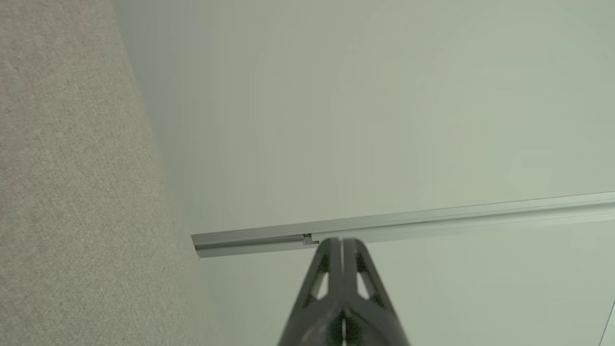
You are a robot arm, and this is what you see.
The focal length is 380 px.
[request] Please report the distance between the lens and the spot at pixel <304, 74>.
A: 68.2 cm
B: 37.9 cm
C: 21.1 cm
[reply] A
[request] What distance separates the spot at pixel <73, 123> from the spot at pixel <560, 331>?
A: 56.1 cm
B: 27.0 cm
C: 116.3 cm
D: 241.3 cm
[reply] C
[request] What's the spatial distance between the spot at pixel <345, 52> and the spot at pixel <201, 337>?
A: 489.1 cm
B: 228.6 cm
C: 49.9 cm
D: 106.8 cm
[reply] C
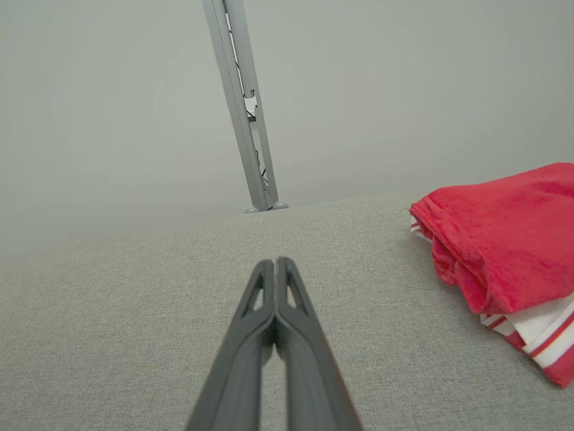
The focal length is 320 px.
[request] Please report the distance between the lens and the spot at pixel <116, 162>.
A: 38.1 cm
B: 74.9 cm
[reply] B
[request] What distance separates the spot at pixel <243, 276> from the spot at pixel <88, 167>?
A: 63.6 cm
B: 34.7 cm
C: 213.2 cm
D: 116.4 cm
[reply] A
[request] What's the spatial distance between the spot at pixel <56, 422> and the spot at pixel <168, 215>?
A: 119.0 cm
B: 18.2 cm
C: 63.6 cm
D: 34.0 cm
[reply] C
